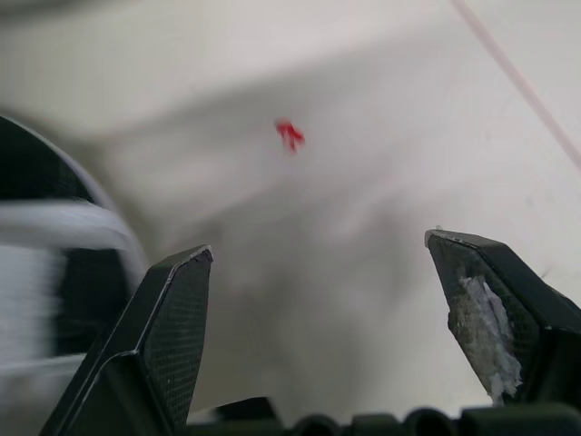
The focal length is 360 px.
Question: Say whether pixel (178,417) sits closer to the lens than the small red scrap at (290,133) does.
[a] Yes [b] No
Answer: [a] Yes

Question: What's the z-distance of pixel (361,176) from the camera?
[a] 16.9 cm [b] 39.5 cm [c] 25.9 cm [d] 11.1 cm
Answer: [a] 16.9 cm

Question: Need to know if pixel (300,267) is further from the camera than pixel (33,262).
[a] No [b] Yes
Answer: [b] Yes

